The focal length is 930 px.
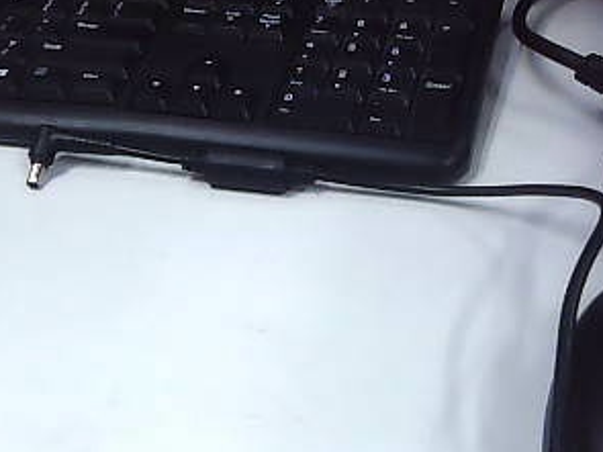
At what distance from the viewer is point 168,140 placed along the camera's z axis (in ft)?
1.298

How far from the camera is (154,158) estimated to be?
39.8cm

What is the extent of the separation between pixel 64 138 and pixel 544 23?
0.828ft

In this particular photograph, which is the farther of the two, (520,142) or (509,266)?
(520,142)

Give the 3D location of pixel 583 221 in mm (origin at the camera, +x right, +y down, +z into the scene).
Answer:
(106, -1, 366)

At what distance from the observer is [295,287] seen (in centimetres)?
33.8

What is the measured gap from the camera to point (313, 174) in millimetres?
384

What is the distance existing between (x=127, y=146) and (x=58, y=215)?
0.048 meters

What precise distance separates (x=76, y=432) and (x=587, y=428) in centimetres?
15.0

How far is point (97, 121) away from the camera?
40.3 cm

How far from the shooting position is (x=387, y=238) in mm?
360

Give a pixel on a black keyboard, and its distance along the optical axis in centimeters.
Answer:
(68,27), 45.0 centimeters

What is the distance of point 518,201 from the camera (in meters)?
0.376

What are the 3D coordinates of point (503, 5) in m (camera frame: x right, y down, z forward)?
(0.095, -0.105, 0.465)

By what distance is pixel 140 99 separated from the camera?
409 mm

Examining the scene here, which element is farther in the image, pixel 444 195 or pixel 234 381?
pixel 444 195

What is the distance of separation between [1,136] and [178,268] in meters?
0.125

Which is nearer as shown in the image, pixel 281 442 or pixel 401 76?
pixel 281 442
